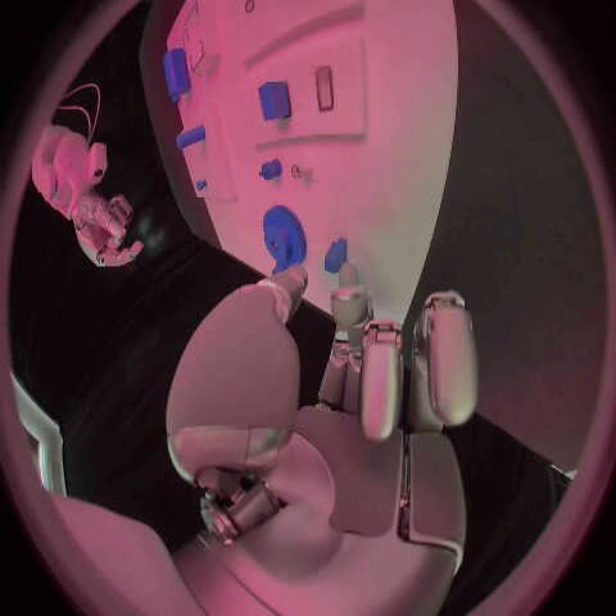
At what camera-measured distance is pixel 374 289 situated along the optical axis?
18.0 centimetres

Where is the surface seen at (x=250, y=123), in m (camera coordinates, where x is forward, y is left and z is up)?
(0.139, 0.065, 0.157)

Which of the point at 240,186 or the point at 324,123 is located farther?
the point at 240,186

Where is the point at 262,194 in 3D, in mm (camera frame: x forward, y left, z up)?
(198, 63, 115)

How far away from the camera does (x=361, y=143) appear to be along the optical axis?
3.95 inches

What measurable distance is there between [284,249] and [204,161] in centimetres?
21.2

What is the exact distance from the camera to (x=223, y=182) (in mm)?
230

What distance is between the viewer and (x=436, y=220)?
0.346ft

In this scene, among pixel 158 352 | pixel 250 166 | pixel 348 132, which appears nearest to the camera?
pixel 348 132

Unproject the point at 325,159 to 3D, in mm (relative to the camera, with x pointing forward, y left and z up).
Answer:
(126, -11, 99)

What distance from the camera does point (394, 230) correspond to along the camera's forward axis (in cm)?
12.8

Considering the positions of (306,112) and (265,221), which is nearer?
(306,112)

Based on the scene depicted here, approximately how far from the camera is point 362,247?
0.518 ft

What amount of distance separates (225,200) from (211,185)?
44 mm

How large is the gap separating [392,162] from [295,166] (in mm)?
77

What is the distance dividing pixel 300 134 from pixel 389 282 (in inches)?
5.40

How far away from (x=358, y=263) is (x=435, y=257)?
2.97 inches

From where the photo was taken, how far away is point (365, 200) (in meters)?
0.128

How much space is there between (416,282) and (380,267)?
3.6cm

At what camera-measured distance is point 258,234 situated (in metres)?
0.251

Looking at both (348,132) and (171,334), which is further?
(171,334)

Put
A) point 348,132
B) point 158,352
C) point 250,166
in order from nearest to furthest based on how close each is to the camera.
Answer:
point 348,132 → point 250,166 → point 158,352

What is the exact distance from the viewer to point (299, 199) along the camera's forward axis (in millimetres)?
169
